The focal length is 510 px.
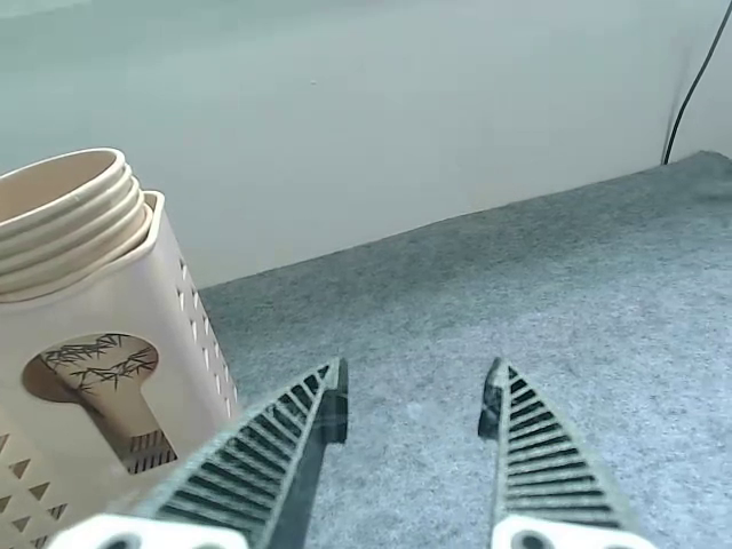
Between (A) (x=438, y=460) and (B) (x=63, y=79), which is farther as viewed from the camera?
(B) (x=63, y=79)

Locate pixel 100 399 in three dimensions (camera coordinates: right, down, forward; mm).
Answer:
(-116, 52, 216)

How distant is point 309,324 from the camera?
408 millimetres

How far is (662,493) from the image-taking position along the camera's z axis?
0.796 feet

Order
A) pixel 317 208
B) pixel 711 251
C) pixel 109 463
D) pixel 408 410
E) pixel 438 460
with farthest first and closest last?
pixel 317 208 → pixel 711 251 → pixel 408 410 → pixel 438 460 → pixel 109 463

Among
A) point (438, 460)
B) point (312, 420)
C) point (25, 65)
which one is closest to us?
point (312, 420)

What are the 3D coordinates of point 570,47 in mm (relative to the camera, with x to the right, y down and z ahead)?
(172, -205, 467)

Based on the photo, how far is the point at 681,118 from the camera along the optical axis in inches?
20.97

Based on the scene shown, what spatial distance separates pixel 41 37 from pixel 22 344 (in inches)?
11.15

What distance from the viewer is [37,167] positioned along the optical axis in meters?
0.223

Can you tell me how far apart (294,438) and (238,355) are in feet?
1.001

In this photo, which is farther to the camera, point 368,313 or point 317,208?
point 317,208

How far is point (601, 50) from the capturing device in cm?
47.6

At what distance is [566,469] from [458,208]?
440mm

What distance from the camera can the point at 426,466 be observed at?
0.912 ft

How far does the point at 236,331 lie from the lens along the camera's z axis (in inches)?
16.40

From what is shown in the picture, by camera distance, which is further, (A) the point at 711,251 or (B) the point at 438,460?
(A) the point at 711,251

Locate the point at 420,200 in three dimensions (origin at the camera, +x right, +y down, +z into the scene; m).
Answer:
(0.040, -0.072, 0.501)

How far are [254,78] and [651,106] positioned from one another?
0.386m

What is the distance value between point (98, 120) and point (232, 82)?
106mm

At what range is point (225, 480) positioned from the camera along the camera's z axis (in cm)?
8.6

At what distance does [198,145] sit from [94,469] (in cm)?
27.8

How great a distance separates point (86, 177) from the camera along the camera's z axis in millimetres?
224
